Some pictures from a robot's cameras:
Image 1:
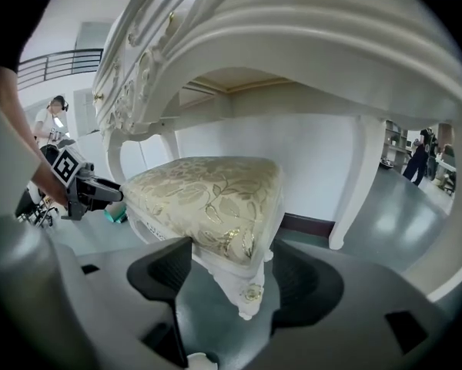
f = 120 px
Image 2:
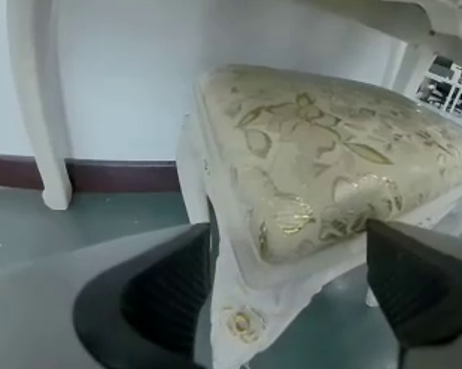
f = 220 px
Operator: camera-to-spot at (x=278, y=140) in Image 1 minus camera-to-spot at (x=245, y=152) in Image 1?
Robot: -98 mm
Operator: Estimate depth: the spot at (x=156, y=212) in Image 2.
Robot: 636 mm
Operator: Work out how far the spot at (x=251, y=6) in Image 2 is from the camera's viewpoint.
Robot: 357 mm
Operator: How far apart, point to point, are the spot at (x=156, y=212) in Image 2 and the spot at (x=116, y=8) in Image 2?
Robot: 487 mm
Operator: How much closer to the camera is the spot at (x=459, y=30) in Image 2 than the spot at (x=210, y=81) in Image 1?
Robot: 187 mm
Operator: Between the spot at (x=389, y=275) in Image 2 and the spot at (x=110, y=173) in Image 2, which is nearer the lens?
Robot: the spot at (x=389, y=275) in Image 2
